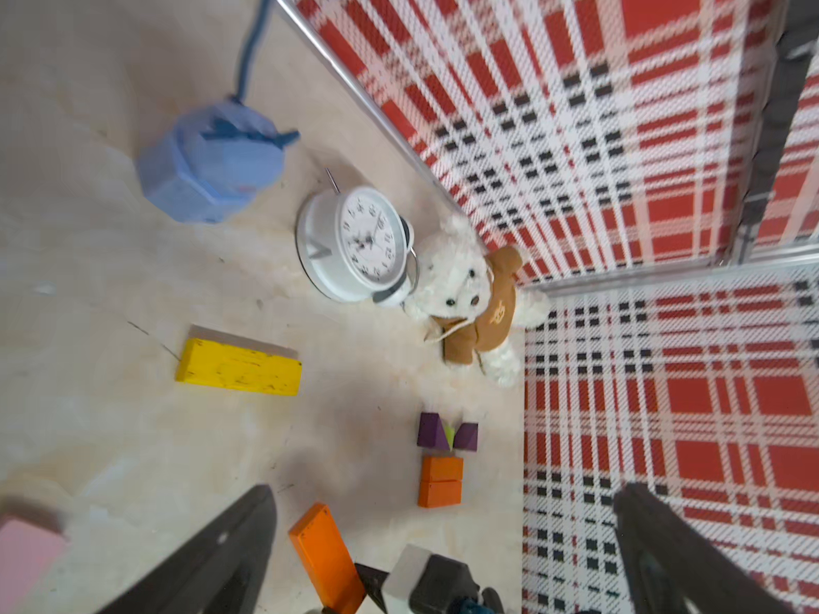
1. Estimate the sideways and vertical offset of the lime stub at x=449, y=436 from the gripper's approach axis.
Right: 0.9 cm / down: 30.1 cm.
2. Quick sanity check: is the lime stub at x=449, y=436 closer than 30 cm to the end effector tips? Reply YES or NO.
NO.
